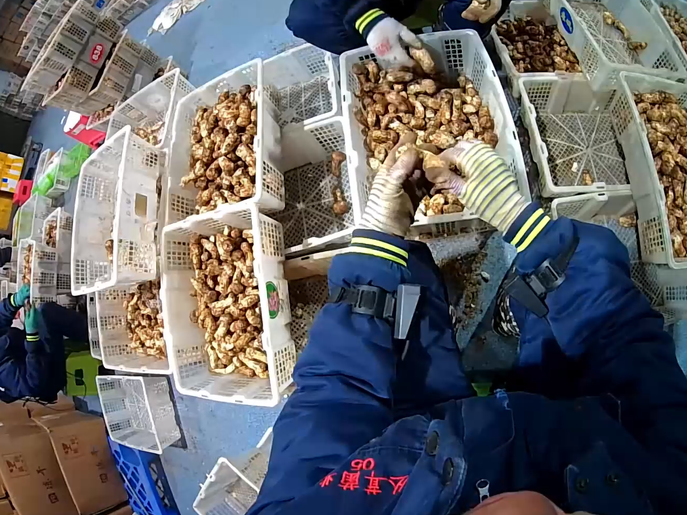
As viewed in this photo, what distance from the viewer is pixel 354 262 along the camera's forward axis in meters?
0.39

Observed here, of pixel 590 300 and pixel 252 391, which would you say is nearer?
pixel 590 300

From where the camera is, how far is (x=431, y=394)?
0.43 m

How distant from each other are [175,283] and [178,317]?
0.327 ft

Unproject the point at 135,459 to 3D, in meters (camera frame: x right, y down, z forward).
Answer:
(-1.095, 1.035, 1.153)

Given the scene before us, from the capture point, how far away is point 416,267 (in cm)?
45.3

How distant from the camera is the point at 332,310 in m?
0.39

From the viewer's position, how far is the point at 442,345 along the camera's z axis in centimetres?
45.4

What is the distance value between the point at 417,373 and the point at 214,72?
1.63m

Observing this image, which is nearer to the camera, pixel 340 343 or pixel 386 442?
pixel 386 442

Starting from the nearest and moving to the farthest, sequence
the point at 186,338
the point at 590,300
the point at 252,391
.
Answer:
the point at 590,300
the point at 252,391
the point at 186,338

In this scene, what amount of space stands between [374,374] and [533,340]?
26.5 centimetres

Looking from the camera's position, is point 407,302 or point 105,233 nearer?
point 407,302

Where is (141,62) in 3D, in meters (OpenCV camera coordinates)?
(-1.031, -1.003, 1.164)

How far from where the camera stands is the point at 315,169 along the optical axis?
1053 mm

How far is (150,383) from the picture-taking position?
45.78 inches

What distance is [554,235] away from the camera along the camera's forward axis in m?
0.31

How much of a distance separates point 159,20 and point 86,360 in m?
2.46

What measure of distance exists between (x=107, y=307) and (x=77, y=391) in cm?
72.8

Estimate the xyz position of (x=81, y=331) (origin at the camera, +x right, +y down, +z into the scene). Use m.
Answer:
(-1.553, 0.415, 1.383)

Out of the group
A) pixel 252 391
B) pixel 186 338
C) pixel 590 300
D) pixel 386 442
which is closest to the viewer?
pixel 386 442

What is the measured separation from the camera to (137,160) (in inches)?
30.90

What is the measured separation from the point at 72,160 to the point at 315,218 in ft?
7.74
